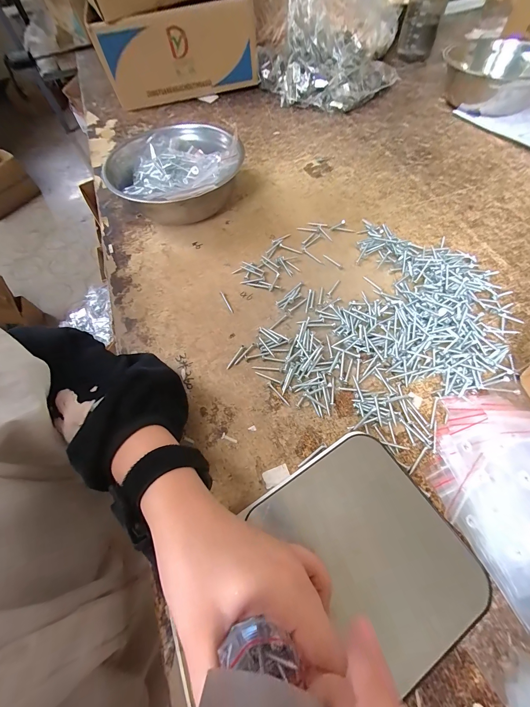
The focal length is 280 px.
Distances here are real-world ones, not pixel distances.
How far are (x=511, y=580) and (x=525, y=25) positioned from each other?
3.152ft

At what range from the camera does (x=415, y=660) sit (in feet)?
0.591

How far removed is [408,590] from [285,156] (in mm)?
624

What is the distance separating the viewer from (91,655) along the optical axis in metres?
0.207

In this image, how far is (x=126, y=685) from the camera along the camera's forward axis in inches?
9.22

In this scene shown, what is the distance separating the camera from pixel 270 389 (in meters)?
0.307

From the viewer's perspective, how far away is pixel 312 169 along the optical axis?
1.611 ft

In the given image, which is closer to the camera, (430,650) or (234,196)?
(430,650)

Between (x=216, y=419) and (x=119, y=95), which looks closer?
(x=216, y=419)

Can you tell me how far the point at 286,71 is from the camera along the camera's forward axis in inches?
23.19

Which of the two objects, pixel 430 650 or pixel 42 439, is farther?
pixel 42 439

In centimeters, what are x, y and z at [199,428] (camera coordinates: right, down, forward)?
(-6.8, 7.7, 29.0)

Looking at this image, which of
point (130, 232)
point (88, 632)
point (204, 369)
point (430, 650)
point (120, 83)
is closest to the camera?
point (430, 650)

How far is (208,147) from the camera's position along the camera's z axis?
45.9 cm

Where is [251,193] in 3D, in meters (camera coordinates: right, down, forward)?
(-0.023, -0.266, 0.466)

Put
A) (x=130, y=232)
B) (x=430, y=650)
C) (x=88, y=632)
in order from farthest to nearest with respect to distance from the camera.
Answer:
(x=130, y=232) > (x=88, y=632) > (x=430, y=650)

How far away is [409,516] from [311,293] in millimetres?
257

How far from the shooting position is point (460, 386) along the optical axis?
293 millimetres

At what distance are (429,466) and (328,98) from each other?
70.7 cm

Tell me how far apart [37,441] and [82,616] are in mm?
140

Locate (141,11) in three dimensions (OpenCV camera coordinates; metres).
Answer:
(-0.222, -0.616, 0.503)

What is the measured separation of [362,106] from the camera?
23.11 inches

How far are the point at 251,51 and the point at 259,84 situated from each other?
5.5 cm
